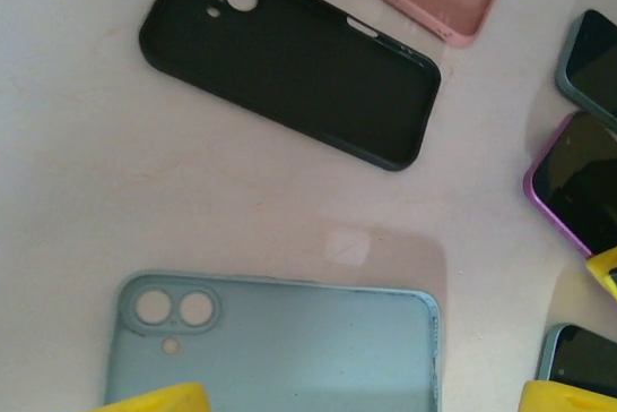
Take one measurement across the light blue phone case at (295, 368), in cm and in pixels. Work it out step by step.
Actual size ≈ 15.2 cm
Edges: (109, 358), (439, 377)
Size in pixels = √((439 − 109)² + (377 − 358)²) = 331 px
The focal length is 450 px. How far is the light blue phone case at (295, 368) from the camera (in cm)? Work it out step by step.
Depth = focal length × actual size / size in pixels = 450 × 15.2 / 331 = 20.7 cm
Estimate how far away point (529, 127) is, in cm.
27.9
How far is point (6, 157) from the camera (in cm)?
18.8
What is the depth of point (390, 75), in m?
0.252
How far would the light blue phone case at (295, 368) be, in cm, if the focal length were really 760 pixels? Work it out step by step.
Depth = focal length × actual size / size in pixels = 760 × 15.2 / 331 = 34.9 cm
